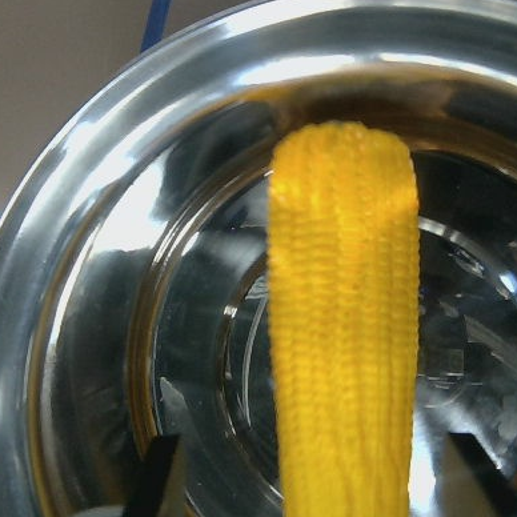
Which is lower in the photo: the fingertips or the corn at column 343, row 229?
the fingertips

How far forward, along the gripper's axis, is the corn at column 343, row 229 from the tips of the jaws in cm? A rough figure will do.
1 cm

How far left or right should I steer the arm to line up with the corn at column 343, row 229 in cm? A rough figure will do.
1 cm right

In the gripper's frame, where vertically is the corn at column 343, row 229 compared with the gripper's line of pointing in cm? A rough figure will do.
6 cm up

